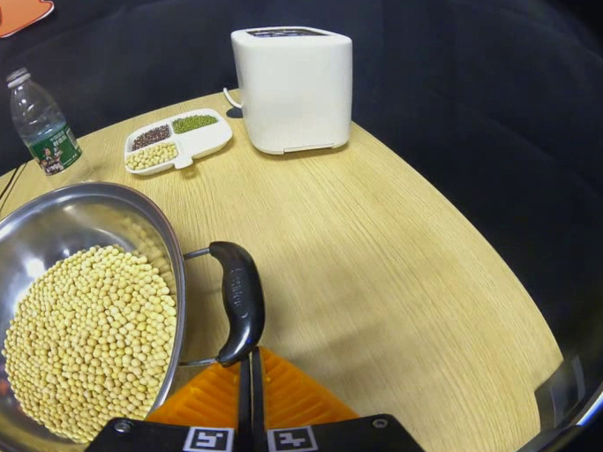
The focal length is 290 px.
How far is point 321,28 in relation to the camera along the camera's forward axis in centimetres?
57.3

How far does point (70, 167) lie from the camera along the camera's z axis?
0.259m

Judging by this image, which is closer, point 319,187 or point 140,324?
point 140,324

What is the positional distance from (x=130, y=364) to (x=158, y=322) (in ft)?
0.139

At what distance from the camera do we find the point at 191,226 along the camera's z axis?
256 millimetres

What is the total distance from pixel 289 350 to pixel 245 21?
737 millimetres

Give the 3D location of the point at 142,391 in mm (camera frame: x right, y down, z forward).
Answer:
(-99, 127, 135)

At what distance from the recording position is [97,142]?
417 mm

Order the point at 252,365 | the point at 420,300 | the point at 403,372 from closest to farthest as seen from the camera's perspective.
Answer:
the point at 252,365
the point at 403,372
the point at 420,300

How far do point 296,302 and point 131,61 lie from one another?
0.653 metres

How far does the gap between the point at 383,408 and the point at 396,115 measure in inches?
30.75

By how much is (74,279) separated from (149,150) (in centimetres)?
21.9

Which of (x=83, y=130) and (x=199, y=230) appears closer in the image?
(x=199, y=230)

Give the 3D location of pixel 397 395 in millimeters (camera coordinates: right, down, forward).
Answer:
(68, 120, 144)

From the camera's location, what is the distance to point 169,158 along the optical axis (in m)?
0.312

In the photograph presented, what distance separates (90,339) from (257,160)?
0.279m

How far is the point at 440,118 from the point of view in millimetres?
616

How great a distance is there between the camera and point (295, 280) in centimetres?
21.1

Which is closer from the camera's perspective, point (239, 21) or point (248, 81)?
point (248, 81)

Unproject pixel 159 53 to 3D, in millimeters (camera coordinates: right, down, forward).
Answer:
(-294, -451, 467)

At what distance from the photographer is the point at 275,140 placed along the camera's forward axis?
306mm

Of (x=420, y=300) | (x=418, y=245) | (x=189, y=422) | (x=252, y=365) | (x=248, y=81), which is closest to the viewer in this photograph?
(x=189, y=422)

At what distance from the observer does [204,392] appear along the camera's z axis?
0.089m
